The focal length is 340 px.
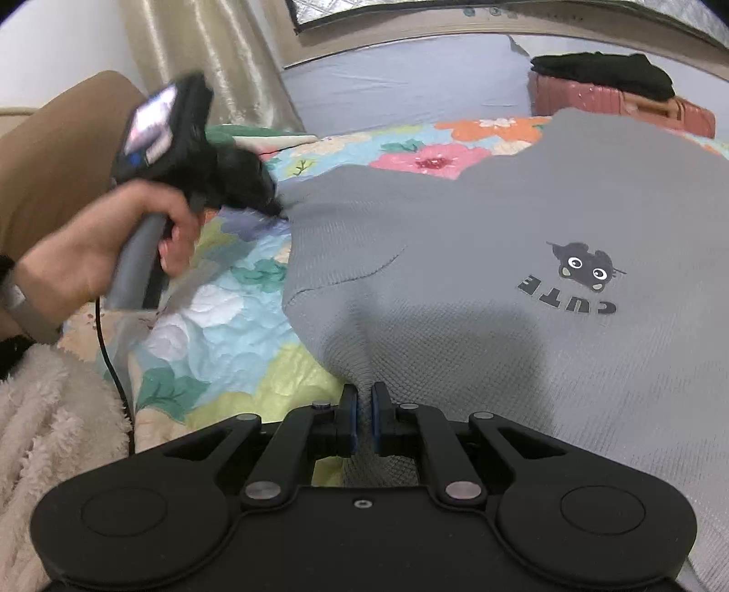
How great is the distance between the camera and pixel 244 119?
74.2cm

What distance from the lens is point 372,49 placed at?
0.686 metres

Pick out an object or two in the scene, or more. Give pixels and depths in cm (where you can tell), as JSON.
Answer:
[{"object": "curtain", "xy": [205, 55], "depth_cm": 59.5}, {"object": "floral quilt", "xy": [237, 319], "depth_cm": 24.1}, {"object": "white fleece blanket", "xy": [41, 410]}, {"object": "grey T-shirt", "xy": [479, 255]}, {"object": "pink suitcase", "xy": [624, 107]}]

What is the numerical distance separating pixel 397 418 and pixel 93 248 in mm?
234

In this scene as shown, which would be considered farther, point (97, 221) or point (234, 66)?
point (234, 66)

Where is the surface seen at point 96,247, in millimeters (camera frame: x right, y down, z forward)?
(-191, -51, 183)

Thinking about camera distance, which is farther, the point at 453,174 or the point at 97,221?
the point at 453,174

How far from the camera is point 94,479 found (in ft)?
0.154

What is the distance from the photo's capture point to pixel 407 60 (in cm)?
69.2

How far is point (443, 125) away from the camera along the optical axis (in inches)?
18.93

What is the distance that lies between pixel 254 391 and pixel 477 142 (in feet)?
1.390

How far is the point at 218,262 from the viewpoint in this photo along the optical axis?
317mm

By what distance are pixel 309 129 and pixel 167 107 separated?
805 millimetres

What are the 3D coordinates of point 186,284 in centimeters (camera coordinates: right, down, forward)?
(-17.3, -3.2, 29.8)

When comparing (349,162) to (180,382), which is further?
(349,162)

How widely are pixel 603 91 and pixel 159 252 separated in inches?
28.54

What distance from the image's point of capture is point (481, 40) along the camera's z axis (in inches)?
23.61

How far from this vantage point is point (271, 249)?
0.311 m
